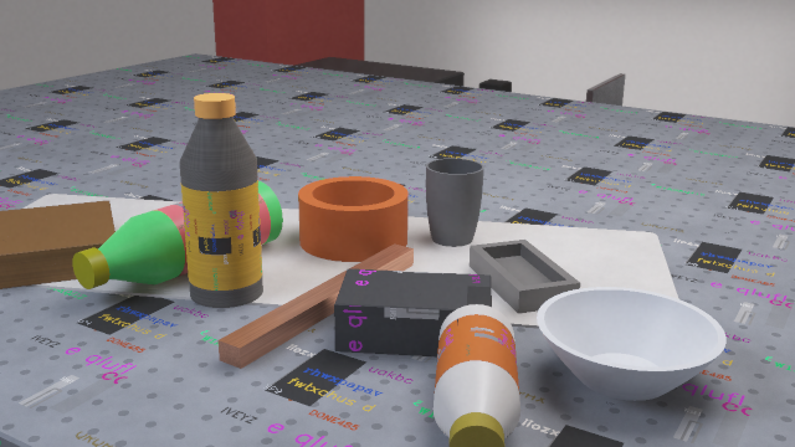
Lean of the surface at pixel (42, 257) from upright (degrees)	1 deg
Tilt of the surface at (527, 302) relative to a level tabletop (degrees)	90 deg
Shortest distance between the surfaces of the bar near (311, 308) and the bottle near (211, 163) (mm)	45 mm
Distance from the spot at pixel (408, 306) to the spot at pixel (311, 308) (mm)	85 mm
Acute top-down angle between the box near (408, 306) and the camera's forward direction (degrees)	85 deg
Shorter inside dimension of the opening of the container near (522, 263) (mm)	38 mm
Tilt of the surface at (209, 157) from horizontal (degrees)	63 deg
